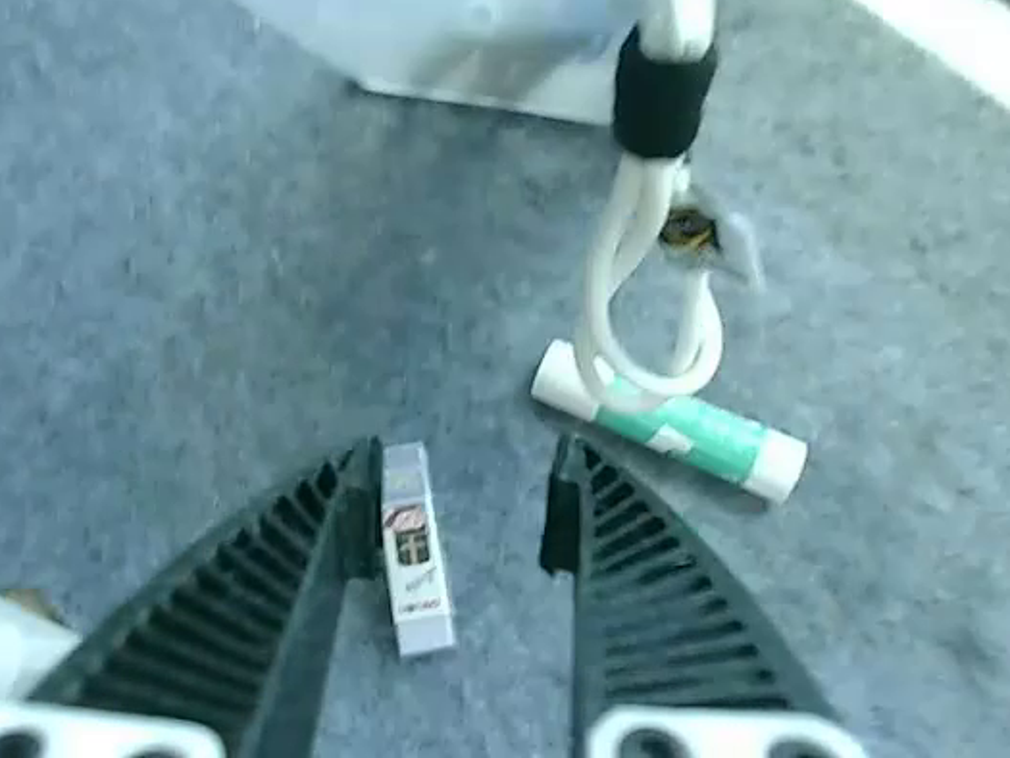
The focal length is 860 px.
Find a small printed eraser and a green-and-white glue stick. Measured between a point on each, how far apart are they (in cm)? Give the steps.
Small printed eraser: at (424, 618), depth ~ 24.5 cm
Green-and-white glue stick: at (735, 449), depth ~ 25.9 cm
Offset in the image plane ~ 10.3 cm
Depth offset = 25.9 - 24.5 = 1.4 cm
Straight-line distance = sqrt(offset in the image plane**2 + depth offset**2) = sqrt(10.3**2 + 1.4**2) = 10.4 cm
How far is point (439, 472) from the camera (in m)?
0.279
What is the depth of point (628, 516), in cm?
10.9
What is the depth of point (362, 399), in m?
0.292
